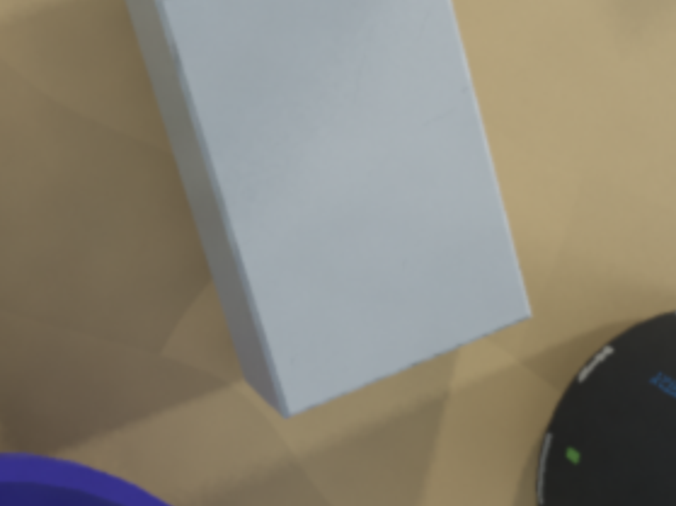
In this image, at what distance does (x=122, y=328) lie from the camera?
0.229 meters

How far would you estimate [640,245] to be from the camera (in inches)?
10.10

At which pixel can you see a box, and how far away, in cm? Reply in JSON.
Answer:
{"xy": [333, 153], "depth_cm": 21.3}

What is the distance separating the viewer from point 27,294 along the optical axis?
0.730ft

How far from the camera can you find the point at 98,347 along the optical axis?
8.97 inches

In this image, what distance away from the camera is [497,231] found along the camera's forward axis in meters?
0.224

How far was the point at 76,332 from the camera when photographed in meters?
0.226

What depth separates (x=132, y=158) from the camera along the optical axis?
0.224m
